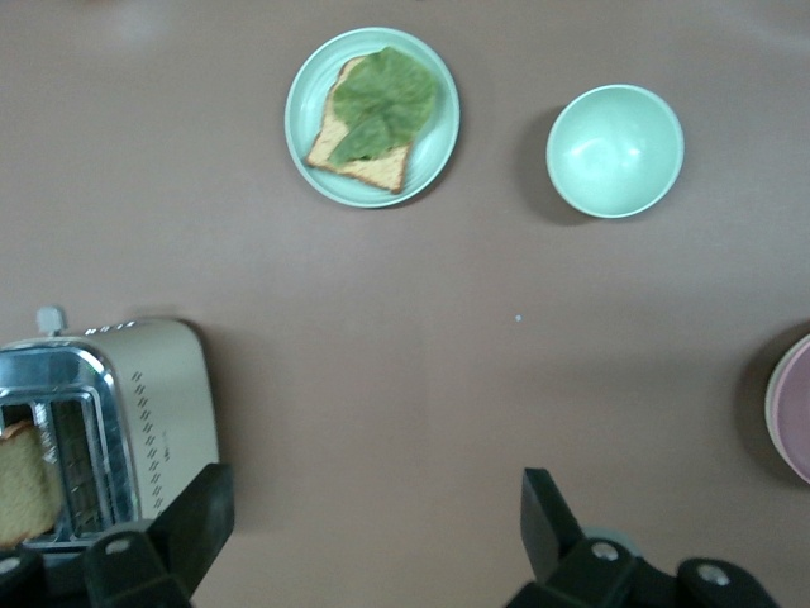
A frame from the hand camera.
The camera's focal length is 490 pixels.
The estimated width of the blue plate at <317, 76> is 8.0 in.
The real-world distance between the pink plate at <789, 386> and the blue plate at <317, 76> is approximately 24.9 in.
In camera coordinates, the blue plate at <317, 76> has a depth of 22.5 in.
